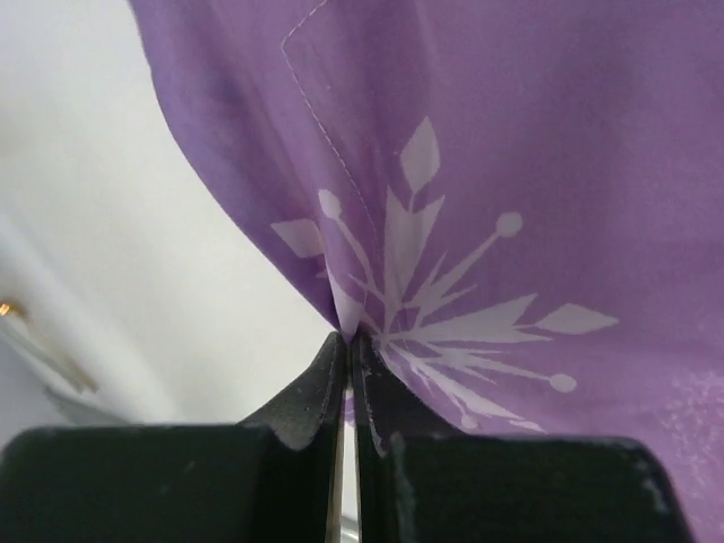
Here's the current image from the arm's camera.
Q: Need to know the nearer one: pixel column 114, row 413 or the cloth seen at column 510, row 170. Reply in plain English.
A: I'd say the cloth seen at column 510, row 170.
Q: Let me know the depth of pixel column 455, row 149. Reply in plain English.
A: Close to 5in.
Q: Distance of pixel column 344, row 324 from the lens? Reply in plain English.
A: It's roughly 5in from the lens.
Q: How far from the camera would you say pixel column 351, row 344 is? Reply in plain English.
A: About 5in from the camera.
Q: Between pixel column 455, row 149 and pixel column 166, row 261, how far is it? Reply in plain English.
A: It comes to 7in.
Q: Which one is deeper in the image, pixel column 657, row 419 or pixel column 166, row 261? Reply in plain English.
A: Pixel column 166, row 261, I'd say.
